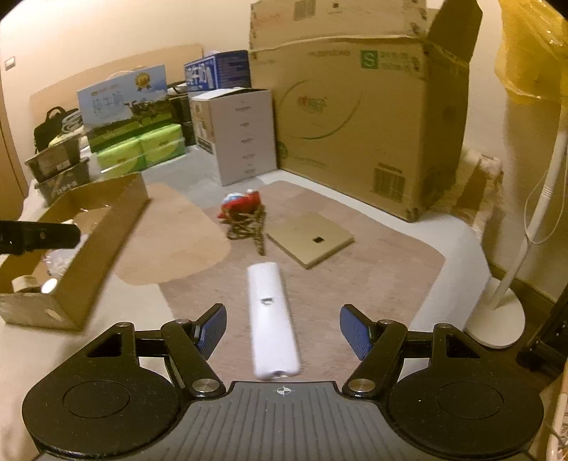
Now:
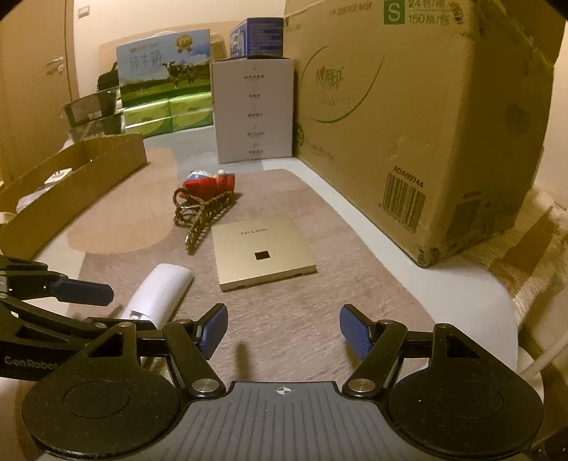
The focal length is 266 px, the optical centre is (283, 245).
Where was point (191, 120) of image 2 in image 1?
[162, 154]
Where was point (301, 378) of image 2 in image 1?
[387, 295]
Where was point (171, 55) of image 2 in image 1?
[132, 95]
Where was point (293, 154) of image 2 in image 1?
[278, 167]
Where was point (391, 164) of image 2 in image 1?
[376, 162]
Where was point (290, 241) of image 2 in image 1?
[328, 227]
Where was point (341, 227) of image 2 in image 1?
[350, 211]
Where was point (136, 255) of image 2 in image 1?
[216, 269]
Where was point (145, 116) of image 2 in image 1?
[118, 157]
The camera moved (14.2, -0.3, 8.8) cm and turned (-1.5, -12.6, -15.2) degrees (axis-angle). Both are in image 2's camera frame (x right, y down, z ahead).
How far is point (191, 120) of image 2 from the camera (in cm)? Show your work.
Same point in image 1: (162, 154)
Lens distortion: too large to triangulate
Depth by eye ~ 64.2 cm
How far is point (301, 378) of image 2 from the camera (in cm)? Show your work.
Same point in image 1: (387, 295)
Lens distortion: too large to triangulate
Depth by eye ~ 15.9 cm
